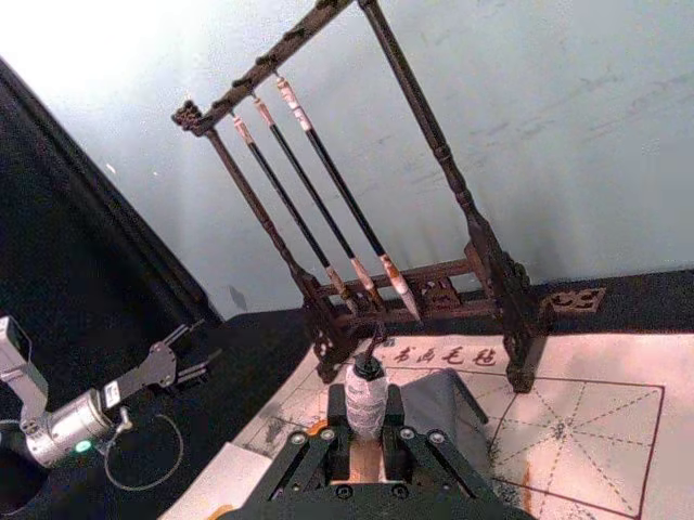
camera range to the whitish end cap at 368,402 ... 132mm
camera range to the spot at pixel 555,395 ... 333mm
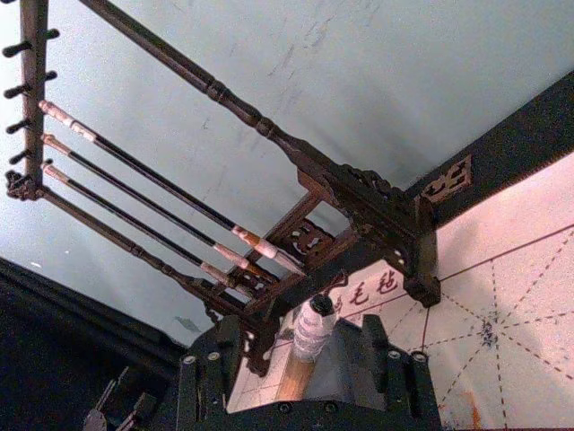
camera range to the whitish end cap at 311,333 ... 149mm
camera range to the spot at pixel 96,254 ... 758mm
